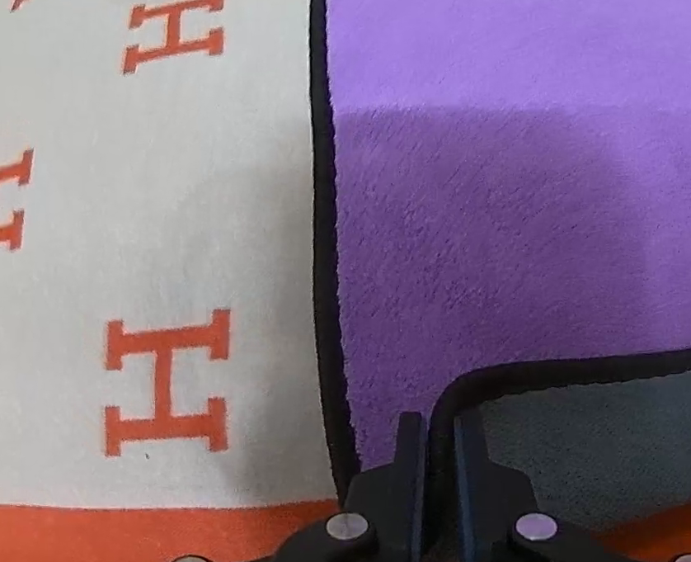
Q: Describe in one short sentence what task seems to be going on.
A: A gripper seems to be folding or handling a cloth by its edge.
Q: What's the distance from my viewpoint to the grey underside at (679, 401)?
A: 0.132 m.
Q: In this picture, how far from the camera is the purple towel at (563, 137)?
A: 0.172 m.
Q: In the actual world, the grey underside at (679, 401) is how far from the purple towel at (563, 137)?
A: 0.104 m.
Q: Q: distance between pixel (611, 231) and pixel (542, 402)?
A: 0.072 m.
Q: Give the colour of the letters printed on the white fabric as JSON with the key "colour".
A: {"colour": "orange"}
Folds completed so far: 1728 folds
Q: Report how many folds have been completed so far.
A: 1728 folds
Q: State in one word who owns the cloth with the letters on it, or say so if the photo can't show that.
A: Unknown
